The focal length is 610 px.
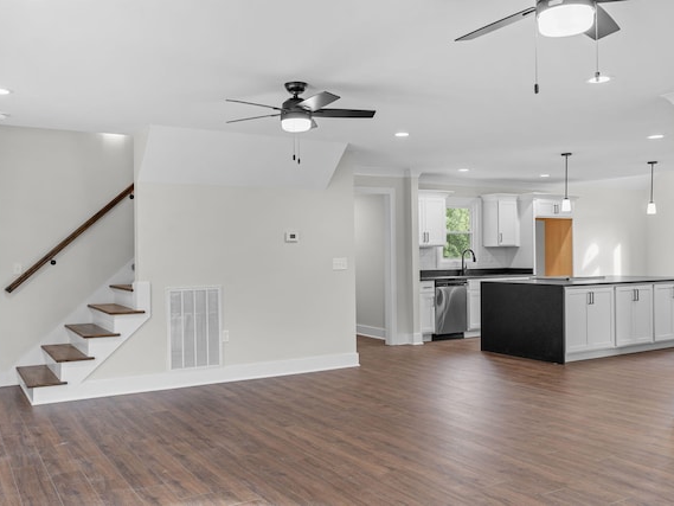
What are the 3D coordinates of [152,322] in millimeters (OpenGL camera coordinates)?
(-1811, -685, -5898)

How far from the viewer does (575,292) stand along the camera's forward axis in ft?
23.1

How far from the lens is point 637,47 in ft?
12.0

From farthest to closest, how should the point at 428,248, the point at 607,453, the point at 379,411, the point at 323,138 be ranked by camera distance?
1. the point at 428,248
2. the point at 323,138
3. the point at 379,411
4. the point at 607,453

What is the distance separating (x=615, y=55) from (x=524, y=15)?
161 cm

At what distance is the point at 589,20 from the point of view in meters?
2.33

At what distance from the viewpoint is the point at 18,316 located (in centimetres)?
598

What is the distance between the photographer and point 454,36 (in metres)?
3.41

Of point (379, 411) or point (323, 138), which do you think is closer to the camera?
point (379, 411)

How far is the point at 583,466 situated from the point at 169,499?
2.39 meters

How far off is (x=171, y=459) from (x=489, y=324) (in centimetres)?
504

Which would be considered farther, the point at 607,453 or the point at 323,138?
the point at 323,138

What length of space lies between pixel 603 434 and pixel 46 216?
543 cm

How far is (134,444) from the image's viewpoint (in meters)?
4.12

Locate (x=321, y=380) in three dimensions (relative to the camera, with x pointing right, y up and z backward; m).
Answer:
(-0.16, -1.31, -6.20)

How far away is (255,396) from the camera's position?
18.2ft

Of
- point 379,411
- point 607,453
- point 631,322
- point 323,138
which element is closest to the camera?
point 607,453

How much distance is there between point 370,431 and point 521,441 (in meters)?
1.04

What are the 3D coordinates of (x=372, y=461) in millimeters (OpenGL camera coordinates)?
(218, -1284, -3740)

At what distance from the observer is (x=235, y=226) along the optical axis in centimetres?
638

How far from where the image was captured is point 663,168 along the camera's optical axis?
9.34 m

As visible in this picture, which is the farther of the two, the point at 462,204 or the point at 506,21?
the point at 462,204

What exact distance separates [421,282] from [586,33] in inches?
251
